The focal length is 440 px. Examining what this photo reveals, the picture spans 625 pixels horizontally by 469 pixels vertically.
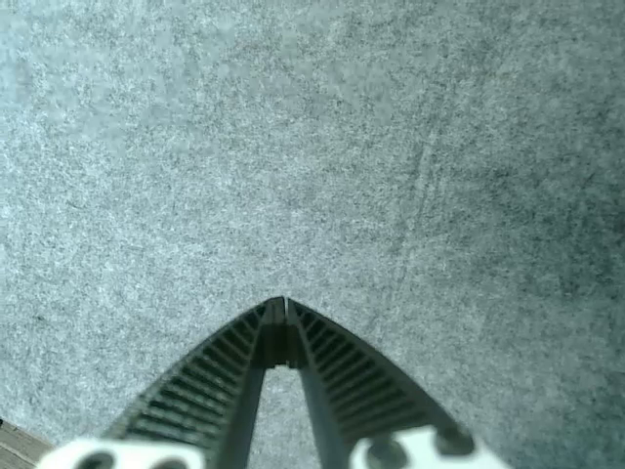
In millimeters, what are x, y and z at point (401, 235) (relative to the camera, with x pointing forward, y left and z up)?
(239, -50, 0)

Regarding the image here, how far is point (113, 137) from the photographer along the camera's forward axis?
0.288 metres

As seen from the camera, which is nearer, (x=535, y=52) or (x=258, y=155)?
(x=535, y=52)

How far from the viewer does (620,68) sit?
0.214m

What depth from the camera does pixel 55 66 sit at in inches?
11.81

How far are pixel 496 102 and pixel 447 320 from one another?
0.116m

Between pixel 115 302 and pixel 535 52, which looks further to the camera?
pixel 115 302

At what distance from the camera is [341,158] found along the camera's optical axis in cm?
24.8

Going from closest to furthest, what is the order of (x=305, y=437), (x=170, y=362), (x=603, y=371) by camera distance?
(x=603, y=371) → (x=305, y=437) → (x=170, y=362)

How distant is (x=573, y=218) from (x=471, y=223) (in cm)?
4.8

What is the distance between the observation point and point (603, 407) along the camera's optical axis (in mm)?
212

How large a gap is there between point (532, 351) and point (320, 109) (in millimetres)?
169

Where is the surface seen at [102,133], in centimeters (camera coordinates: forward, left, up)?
(29.0, 13.6, 6.7)

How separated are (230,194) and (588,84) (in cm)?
19.7

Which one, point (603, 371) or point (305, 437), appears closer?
point (603, 371)

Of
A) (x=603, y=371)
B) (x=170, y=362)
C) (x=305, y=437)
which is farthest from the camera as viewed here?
(x=170, y=362)

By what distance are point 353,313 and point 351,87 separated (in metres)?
0.126

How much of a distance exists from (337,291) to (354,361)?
0.147 metres

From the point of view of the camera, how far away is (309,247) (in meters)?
0.252

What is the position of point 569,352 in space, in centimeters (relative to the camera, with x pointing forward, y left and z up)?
(21.7, -12.7, -5.7)

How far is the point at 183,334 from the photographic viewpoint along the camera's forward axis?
0.272 metres

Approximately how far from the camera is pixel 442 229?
234 mm

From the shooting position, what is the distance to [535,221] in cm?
22.3
